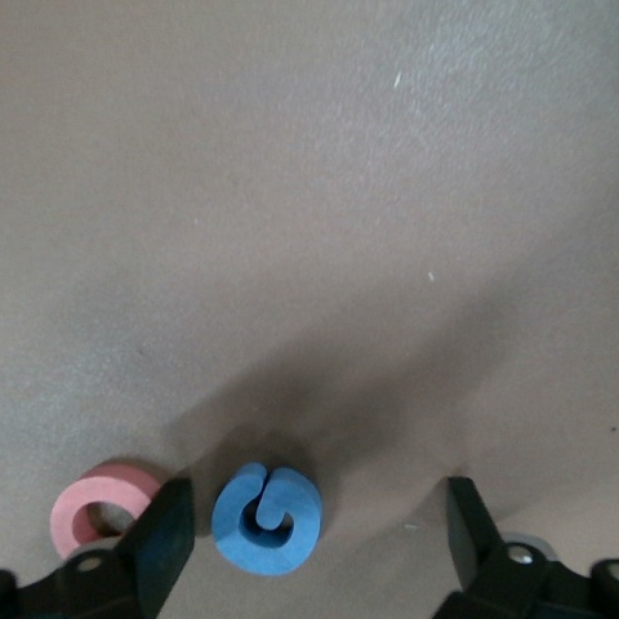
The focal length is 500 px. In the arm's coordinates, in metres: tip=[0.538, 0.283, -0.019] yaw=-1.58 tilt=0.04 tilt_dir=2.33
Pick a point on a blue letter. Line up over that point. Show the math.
Blue letter: pixel (266, 519)
Where the gripper would land: (319, 493)
Error right in the picture ≈ -0.014 m
Error up in the picture ≈ 0.003 m
Picture right, in the arm's axes = (cos(yaw), sin(yaw)) = (cos(-1.58), sin(-1.58)) = (-0.009, -1.000)
Picture up, in the arm's axes = (-sin(yaw), cos(yaw)) = (1.000, -0.009)
Move = error right × picture right + error up × picture up = -0.014 × (-0.009, -1.000) + 0.003 × (1.000, -0.009) = (0.003, 0.014) m
Goal = tip + move = (0.538, 0.283) + (0.003, 0.014) = (0.541, 0.297) m
Distance to move = √(0.003² + 0.014²) = 0.014 m
Lined up before the move (within 0.02 m)? 0.014 < 0.02, so yes
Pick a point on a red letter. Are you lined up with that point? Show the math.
Red letter: pixel (105, 508)
Where the gripper would land: (319, 493)
Error right in the picture ≈ -0.064 m
Error up in the picture ≈ 0.002 m
Picture right, in the arm's axes = (cos(yaw), sin(yaw)) = (cos(-1.58), sin(-1.58)) = (-0.009, -1.000)
Picture up, in the arm's axes = (-sin(yaw), cos(yaw)) = (1.000, -0.009)
Move = error right × picture right + error up × picture up = -0.064 × (-0.009, -1.000) + 0.002 × (1.000, -0.009) = (0.003, 0.064) m
Goal = tip + move = (0.538, 0.283) + (0.003, 0.064) = (0.541, 0.347) m
Distance to move = √(0.003² + 0.064²) = 0.064 m
Lined up (within 0.02 m)? 0.064 ≥ 0.02, so no
